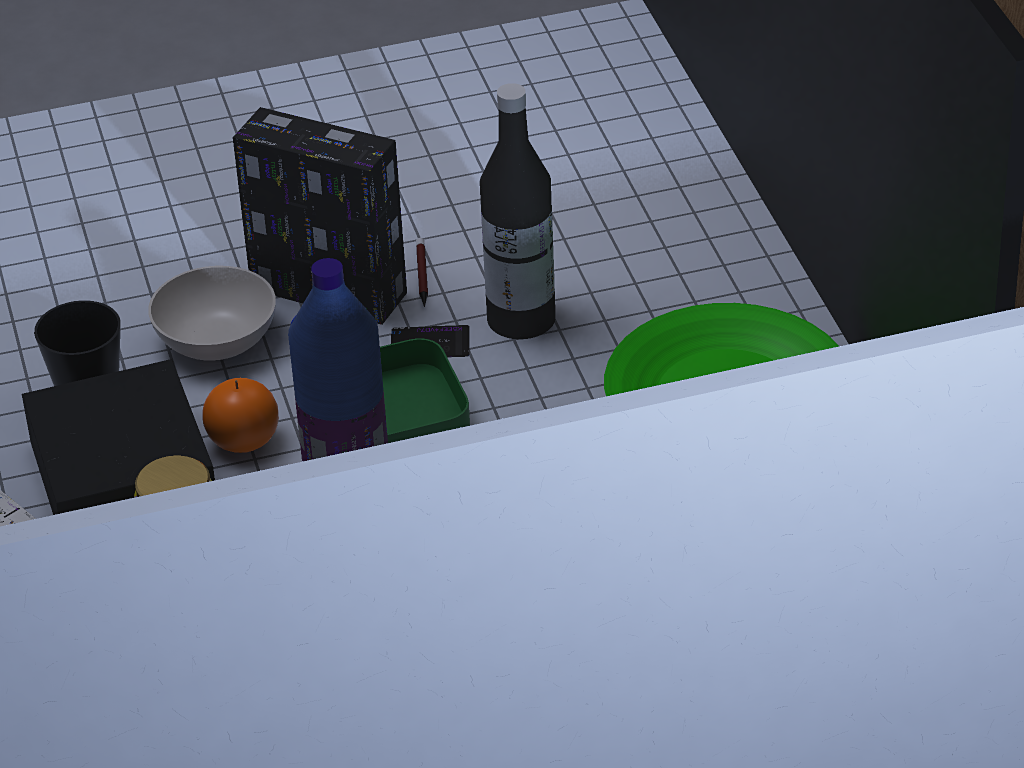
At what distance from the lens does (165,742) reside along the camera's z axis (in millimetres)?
2284

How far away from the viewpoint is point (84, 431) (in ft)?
9.916

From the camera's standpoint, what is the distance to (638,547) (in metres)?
2.296

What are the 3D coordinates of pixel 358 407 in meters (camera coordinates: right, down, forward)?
(-0.150, 0.023, 2.886)

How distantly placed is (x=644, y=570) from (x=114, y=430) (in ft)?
2.886

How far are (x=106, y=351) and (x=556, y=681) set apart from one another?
0.913m

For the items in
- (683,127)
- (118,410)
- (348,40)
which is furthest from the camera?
(348,40)

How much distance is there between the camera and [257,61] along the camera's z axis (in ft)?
17.032

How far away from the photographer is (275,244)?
3244mm

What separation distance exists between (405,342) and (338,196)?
172mm

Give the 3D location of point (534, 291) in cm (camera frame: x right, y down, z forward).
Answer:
(2.4, -10.0, 318.3)

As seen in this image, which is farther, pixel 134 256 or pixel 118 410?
pixel 134 256

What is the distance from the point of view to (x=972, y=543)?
94.49 inches

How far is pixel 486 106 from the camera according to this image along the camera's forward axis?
356.6 cm

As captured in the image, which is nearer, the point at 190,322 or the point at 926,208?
the point at 926,208

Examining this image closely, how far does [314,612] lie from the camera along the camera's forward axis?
2242 mm

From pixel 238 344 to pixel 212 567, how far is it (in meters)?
1.002
